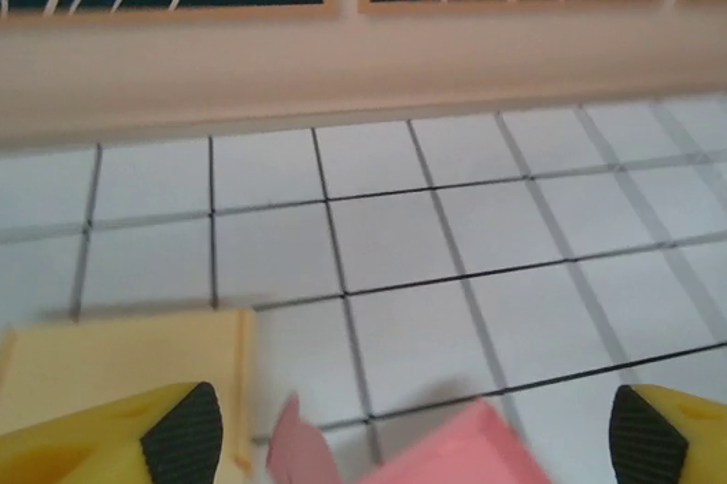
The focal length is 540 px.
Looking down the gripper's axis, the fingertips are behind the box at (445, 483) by 16.6 centimetres.
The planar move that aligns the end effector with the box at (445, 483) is 2.2 centimetres to the right and 24.0 centimetres down.
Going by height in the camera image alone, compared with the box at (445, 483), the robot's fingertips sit higher.
